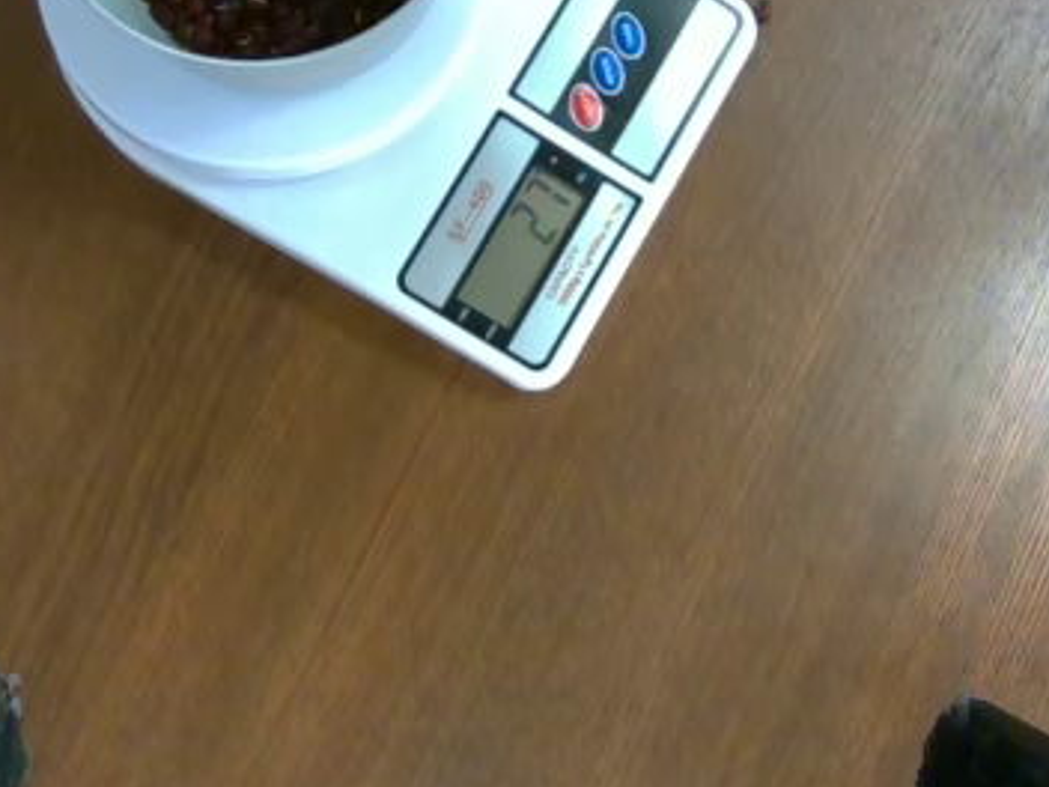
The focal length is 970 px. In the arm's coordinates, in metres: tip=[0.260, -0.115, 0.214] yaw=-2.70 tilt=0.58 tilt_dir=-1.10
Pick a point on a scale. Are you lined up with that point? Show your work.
Scale: at (463, 177)
Spot straight below the gripper: (494, 591)
Error right in the picture ≈ -0.011 m
Error up in the picture ≈ 0.133 m
Picture right, in the arm's axes = (cos(yaw), sin(yaw)) = (cos(-2.70), sin(-2.70)) = (-0.904, -0.427)
Picture up, in the arm's axes = (-sin(yaw), cos(yaw)) = (0.427, -0.904)
Move = error right × picture right + error up × picture up = -0.011 × (-0.904, -0.427) + 0.133 × (0.427, -0.904) = (0.067, -0.116) m
Target = tip + move = (0.260, -0.115) + (0.067, -0.116) = (0.327, -0.231) m
Distance to move = √(0.067² + (-0.116)²) = 0.134 m
Lined up (within 0.02 m)? 0.134 ≥ 0.02, so no
